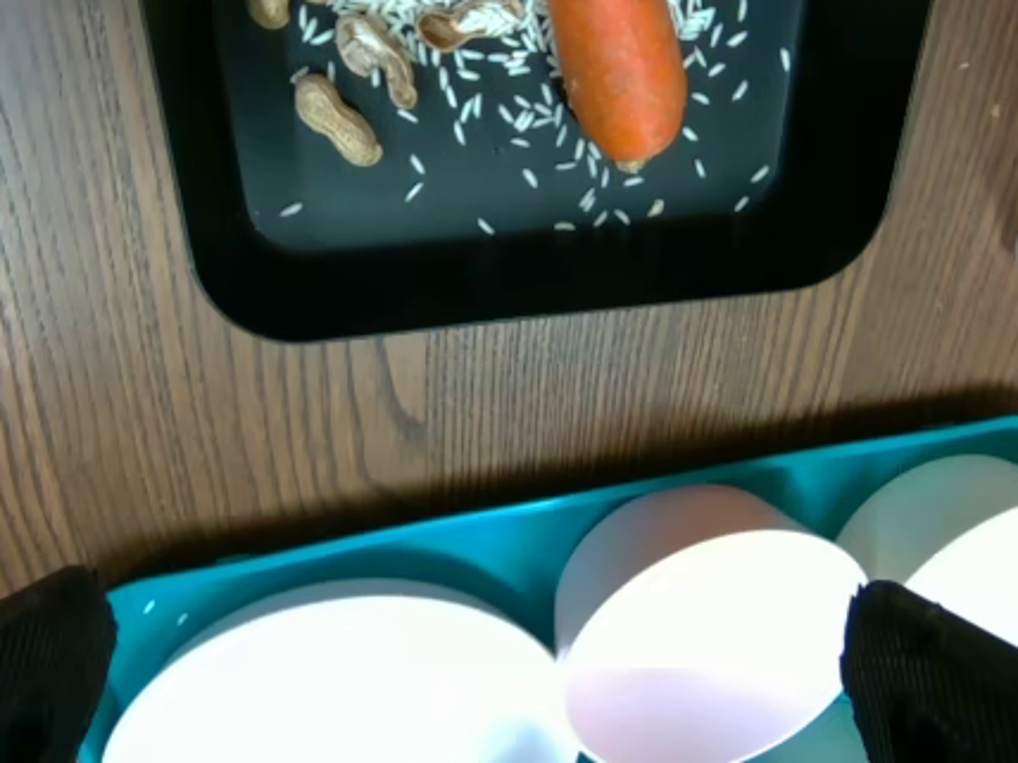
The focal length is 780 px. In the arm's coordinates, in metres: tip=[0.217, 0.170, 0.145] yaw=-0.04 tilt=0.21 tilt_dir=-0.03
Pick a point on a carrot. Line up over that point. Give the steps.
Carrot: pixel (612, 22)
Where the gripper would land: (370, 232)
Offset right in the image: about 0.059 m
Offset up in the image: about 0.059 m
Image right, in the arm's axes = (cos(yaw), sin(yaw)) = (cos(-0.04), sin(-0.04)) = (0.999, -0.040)
Image up, in the arm's axes = (-sin(yaw), cos(yaw)) = (0.040, 0.999)
Move = offset right * image right + offset up * image up = 0.059 * (0.999, -0.040) + 0.059 * (0.040, 0.999) = (0.061, 0.057) m
Target = tip + move = (0.217, 0.170) + (0.061, 0.057) = (0.278, 0.227) m
Length of the move = sqrt(0.061^2 + 0.057^2) = 0.083 m
Lined up before moving (within 0.02 m)? 0.083 >= 0.02, so no
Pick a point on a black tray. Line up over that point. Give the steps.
Black tray: pixel (379, 265)
Where the gripper would land: (370, 232)
Offset right in the image: about 0.002 m
Offset up in the image: about -0.009 m
Image right, in the arm's axes = (cos(yaw), sin(yaw)) = (cos(-0.04), sin(-0.04)) = (0.999, -0.040)
Image up, in the arm's axes = (-sin(yaw), cos(yaw)) = (0.040, 0.999)
Move = offset right * image right + offset up * image up = 0.002 * (0.999, -0.040) + (-0.009) * (0.040, 0.999) = (0.002, -0.009) m
Target = tip + move = (0.217, 0.170) + (0.002, -0.009) = (0.219, 0.161) m
Length of the move = sqrt(0.002^2 + (-0.009)^2) = 0.009 m
Lined up before moving (within 0.02 m)? 0.009 < 0.02, so yes
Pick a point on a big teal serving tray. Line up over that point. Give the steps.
Big teal serving tray: pixel (491, 552)
Where the gripper would land: (370, 232)
Offset right in the image: about 0.039 m
Offset up in the image: about -0.128 m
Image right, in the arm's axes = (cos(yaw), sin(yaw)) = (cos(-0.04), sin(-0.04)) = (0.999, -0.040)
Image up, in the arm's axes = (-sin(yaw), cos(yaw)) = (0.040, 0.999)
Move = offset right * image right + offset up * image up = 0.039 * (0.999, -0.040) + (-0.128) * (0.040, 0.999) = (0.034, -0.129) m
Target = tip + move = (0.217, 0.170) + (0.034, -0.129) = (0.251, 0.041) m
Length of the move = sqrt(0.034^2 + (-0.129)^2) = 0.133 m
Lined up before moving (within 0.02 m)? 0.133 >= 0.02, so no
